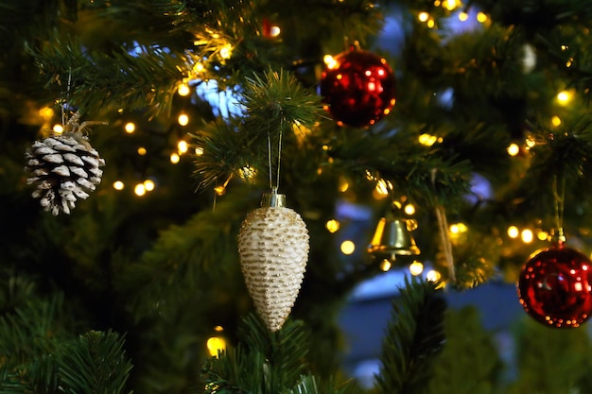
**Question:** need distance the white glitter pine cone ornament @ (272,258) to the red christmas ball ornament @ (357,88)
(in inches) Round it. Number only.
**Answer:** 8

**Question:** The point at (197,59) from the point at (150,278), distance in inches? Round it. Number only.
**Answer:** 9

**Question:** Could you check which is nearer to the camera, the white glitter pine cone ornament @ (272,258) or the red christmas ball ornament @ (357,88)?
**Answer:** white glitter pine cone ornament

